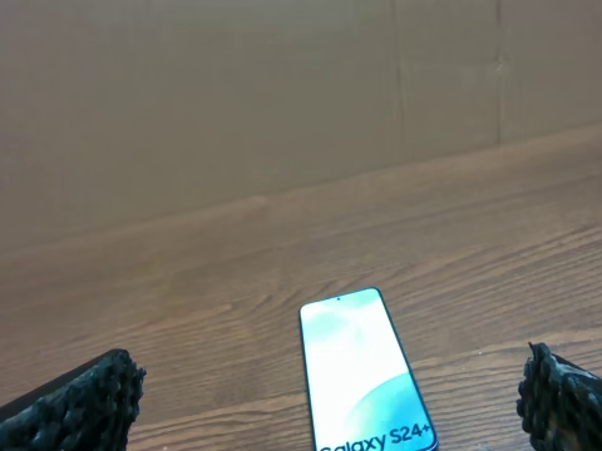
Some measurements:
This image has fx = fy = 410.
Operator: depth from camera for the point at (49, 89)
Answer in centimeters.
Robot: Around 55.5 cm
Operator: depth from camera for the point at (417, 73)
Answer in centimeters.
Robot: Around 56.0 cm
Operator: depth from camera for the point at (410, 231)
Answer in centimeters.
Robot: Around 44.8 cm
Operator: depth from camera for the point at (174, 352)
Answer in centimeters.
Robot: Around 36.8 cm
Operator: depth from camera for the point at (552, 387)
Answer in centimeters.
Robot: Around 8.1 cm
Operator: depth from camera for the point at (264, 124)
Answer in centimeters.
Robot: Around 58.6 cm
Operator: how far away is the point at (261, 211) from the camera in this shot
Answer in centimeters.
Robot: Around 58.0 cm
